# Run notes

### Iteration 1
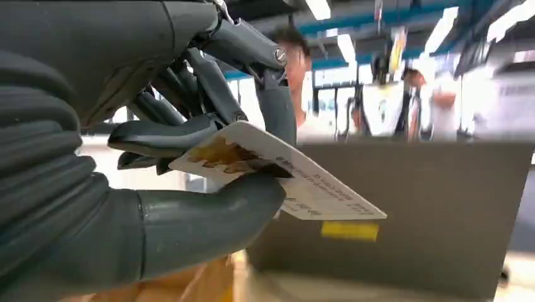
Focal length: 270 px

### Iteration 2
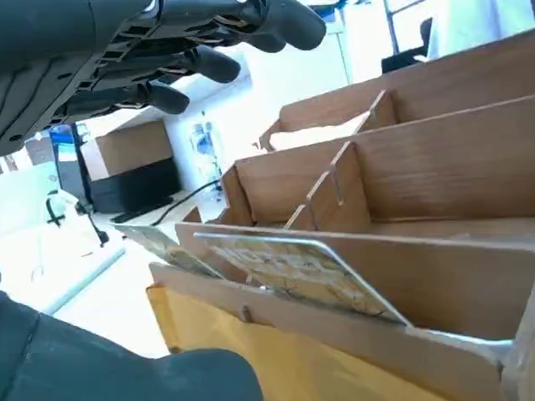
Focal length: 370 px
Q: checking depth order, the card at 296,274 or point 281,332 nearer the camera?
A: The card at 296,274.
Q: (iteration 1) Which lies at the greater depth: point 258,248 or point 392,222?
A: Point 258,248.
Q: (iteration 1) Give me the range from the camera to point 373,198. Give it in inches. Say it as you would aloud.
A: Thirteen inches.
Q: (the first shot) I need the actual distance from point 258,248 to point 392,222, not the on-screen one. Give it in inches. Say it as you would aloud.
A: Eight inches.
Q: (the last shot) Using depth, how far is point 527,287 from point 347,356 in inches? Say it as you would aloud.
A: Two inches.
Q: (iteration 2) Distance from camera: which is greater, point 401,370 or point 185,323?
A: Point 185,323.
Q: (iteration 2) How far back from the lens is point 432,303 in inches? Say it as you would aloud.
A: Five inches.
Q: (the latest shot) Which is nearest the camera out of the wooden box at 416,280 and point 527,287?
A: Point 527,287.
